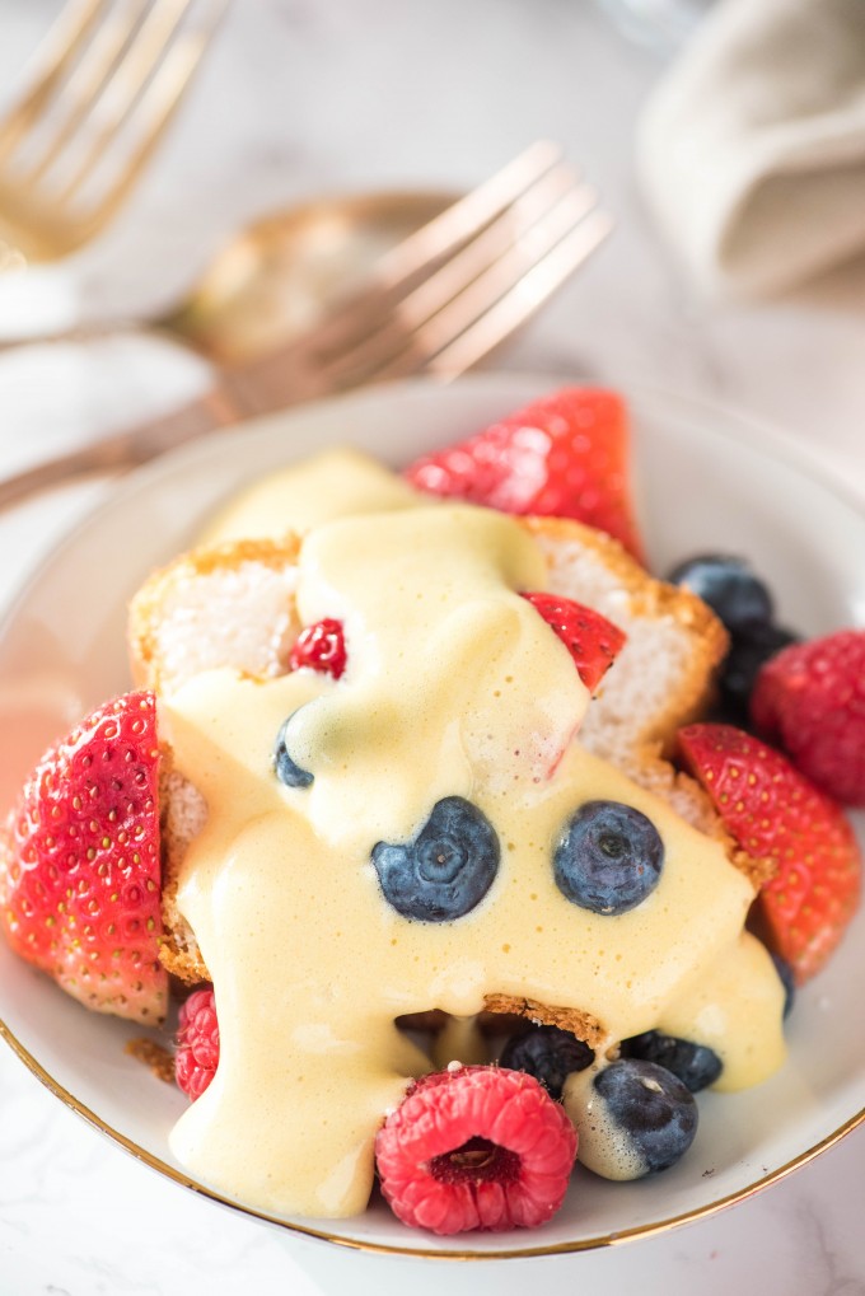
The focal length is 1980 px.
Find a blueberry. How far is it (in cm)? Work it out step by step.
Position in the image: (440, 864)
Edge pixels: (393, 904), (489, 822)
Size in pixels = √((489 - 393)² + (904 - 822)²) = 126 px
Physical size ≈ 1.3 cm
Distance = focal length × physical size / size in pixels = 1980 × 1.3 / 126 = 20.4 cm
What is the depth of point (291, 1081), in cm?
20.7
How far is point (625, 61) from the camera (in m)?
0.349
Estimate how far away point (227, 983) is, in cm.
20.9
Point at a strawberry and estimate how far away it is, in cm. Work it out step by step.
Position in the image: (545, 463)
Edge pixels: (407, 468), (625, 463)
Size in pixels = √((625 - 407)² + (468 - 463)²) = 218 px
Physical size ≈ 2.9 cm
Distance = focal length × physical size / size in pixels = 1980 × 2.9 / 218 = 26.3 cm
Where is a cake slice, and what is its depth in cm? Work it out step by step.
Position in the image: (265, 632)
Edge pixels: (135, 669), (721, 654)
Size in pixels = √((721 - 135)² + (669 - 654)²) = 586 px
Physical size ≈ 7.1 cm
Distance = focal length × physical size / size in pixels = 1980 × 7.1 / 586 = 24.0 cm
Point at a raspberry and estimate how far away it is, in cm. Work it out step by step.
Position in the image: (475, 1152)
Edge pixels: (377, 1160), (576, 1142)
Size in pixels = √((576 - 377)² + (1160 - 1142)²) = 200 px
Physical size ≈ 2.0 cm
Distance = focal length × physical size / size in pixels = 1980 × 2.0 / 200 = 19.8 cm
